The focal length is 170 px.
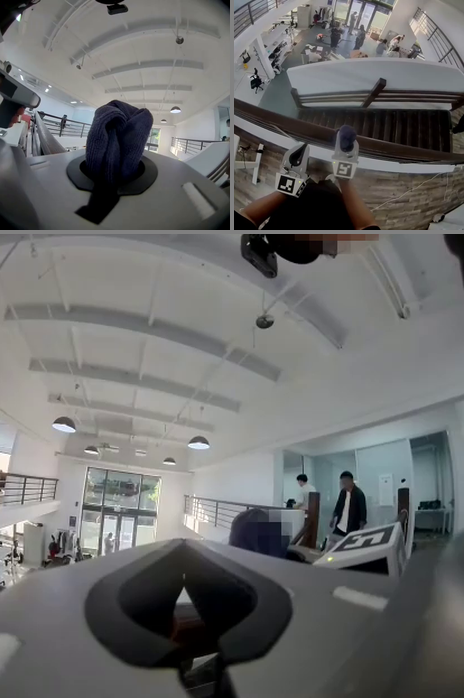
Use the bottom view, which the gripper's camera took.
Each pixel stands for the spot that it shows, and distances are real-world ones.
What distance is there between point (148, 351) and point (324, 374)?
8.343 feet

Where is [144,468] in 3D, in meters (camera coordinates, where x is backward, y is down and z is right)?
(-4.930, 0.107, -2.752)

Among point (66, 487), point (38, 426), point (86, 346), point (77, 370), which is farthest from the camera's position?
point (66, 487)

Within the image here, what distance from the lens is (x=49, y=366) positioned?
155.9 centimetres

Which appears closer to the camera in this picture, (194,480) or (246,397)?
(246,397)

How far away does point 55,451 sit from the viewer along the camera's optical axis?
3.216 meters

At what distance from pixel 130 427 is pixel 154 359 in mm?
2603

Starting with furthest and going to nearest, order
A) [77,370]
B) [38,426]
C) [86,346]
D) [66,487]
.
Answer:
[66,487], [38,426], [77,370], [86,346]

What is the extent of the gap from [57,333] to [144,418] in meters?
2.496

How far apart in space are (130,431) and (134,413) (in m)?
1.087

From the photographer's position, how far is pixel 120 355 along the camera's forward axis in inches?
77.91

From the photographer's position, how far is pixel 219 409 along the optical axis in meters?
3.688

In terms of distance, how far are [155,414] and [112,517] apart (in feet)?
11.988

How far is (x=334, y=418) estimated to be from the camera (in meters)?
2.077

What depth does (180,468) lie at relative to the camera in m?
5.603

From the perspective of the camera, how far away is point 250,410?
340.1cm

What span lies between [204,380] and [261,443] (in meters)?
1.509

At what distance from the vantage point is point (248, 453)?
133.04 inches

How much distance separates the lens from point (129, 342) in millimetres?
1787

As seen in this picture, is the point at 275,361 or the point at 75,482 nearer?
the point at 275,361

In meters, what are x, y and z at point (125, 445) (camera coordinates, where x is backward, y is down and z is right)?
(-4.596, -0.656, -3.291)

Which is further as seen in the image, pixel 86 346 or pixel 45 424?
pixel 45 424

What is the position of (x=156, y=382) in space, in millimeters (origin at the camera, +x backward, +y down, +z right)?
(-2681, -1556, -1320)
